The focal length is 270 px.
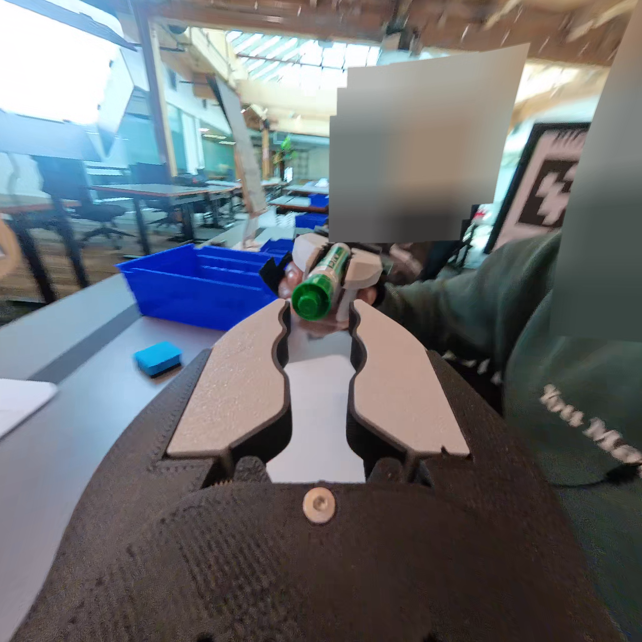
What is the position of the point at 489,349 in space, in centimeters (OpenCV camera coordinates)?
(24.9, 4.3, 39.9)

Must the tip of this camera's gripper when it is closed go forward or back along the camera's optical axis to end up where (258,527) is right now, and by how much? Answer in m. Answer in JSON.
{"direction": "back", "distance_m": 0.098}

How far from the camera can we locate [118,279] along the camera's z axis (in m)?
0.69

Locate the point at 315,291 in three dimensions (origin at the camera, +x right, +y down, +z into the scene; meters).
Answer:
(-0.003, -0.014, 0.127)

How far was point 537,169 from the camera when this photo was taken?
0.63m

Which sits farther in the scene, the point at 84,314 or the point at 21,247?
the point at 21,247

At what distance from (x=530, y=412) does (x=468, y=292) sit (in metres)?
0.18

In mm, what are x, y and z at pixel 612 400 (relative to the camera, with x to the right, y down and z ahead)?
(229, 63, 212)

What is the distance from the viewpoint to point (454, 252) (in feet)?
3.27

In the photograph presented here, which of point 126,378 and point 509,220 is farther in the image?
point 509,220

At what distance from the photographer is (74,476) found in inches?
10.05

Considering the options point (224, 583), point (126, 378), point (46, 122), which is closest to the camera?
point (224, 583)

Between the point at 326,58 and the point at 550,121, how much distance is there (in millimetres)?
5941

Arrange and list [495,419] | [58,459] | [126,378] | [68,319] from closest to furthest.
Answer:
[495,419], [58,459], [126,378], [68,319]

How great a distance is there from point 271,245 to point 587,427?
0.90 meters

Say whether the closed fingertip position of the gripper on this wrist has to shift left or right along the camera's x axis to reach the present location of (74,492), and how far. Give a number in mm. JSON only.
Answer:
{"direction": "left", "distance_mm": 222}

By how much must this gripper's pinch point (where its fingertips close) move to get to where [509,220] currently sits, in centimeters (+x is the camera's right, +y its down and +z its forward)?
(48.6, -25.0, 54.9)

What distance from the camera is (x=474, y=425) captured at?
6.9cm

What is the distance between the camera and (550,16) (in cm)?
364.7

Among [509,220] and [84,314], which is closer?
[84,314]

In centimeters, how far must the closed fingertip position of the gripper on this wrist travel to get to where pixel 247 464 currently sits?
9.6

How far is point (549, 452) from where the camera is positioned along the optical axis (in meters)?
0.25

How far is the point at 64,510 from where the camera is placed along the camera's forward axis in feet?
0.75

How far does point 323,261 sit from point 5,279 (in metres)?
3.51

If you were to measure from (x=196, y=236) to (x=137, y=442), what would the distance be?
478.3 centimetres

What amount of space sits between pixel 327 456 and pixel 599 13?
603.0 cm

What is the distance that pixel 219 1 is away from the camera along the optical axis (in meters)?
3.79
